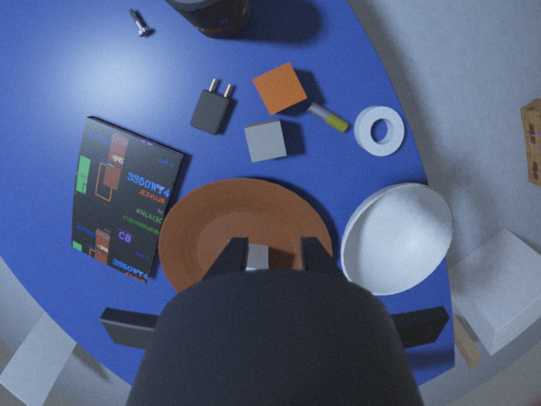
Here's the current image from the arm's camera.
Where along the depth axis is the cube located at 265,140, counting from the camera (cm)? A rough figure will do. 27 cm.
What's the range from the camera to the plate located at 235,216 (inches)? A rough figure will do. Depth: 14 in.
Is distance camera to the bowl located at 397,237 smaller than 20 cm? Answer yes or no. no
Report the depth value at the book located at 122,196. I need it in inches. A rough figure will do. Around 13 in.
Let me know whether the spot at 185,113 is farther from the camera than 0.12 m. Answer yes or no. yes
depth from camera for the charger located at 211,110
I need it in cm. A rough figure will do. Its depth is about 28 cm.
